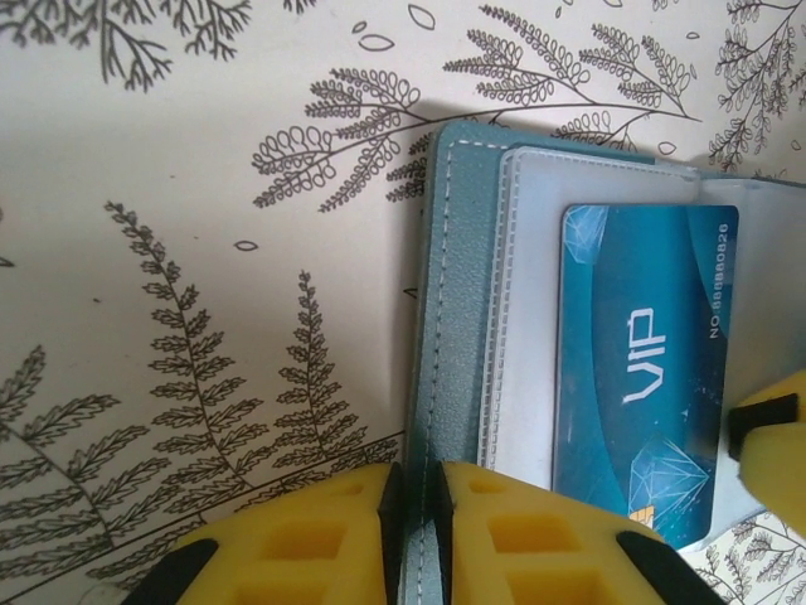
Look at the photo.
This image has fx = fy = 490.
Tapping the blue credit card at pixel <647, 270> on its right edge sends it which way, away from the centre or toward the centre of the image?
Toward the centre
If you reflected this image in a mirror held along its bottom edge, would the reflection show the blue credit card at pixel <647, 270> to the left or right of the wallet?
Right
